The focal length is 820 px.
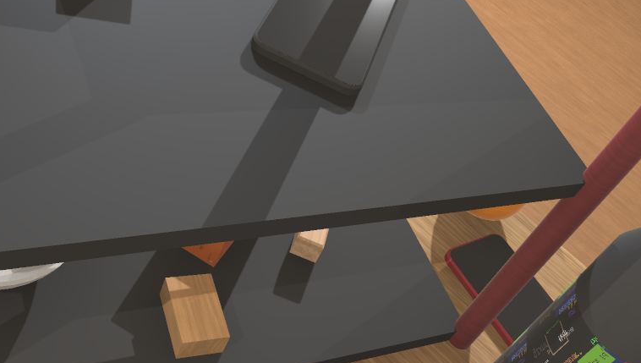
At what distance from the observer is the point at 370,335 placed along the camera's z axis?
59.5cm

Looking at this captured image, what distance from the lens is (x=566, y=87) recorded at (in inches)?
102.13

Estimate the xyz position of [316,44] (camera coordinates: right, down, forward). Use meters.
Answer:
(-0.002, -0.082, 0.488)

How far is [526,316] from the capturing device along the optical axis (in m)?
0.67

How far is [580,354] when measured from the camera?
0.49m

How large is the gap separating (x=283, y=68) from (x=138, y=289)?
0.19 metres

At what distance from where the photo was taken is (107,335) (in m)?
0.52

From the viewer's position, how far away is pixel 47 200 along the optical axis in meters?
0.36

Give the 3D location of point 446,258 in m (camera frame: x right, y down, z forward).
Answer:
(0.106, 0.065, 0.687)

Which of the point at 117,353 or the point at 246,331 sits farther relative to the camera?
the point at 246,331

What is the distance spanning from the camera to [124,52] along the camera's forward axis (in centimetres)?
43.8

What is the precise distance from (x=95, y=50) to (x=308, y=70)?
0.12 metres

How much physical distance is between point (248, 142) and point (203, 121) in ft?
0.08

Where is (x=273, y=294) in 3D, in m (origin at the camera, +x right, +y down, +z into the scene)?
(-0.034, 0.081, 0.589)

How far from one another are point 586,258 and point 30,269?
5.858 feet

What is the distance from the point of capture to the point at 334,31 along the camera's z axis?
503mm

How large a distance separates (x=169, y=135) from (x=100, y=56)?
6.2 centimetres

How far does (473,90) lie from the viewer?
52.8 centimetres

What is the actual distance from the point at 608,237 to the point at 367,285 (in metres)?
1.71
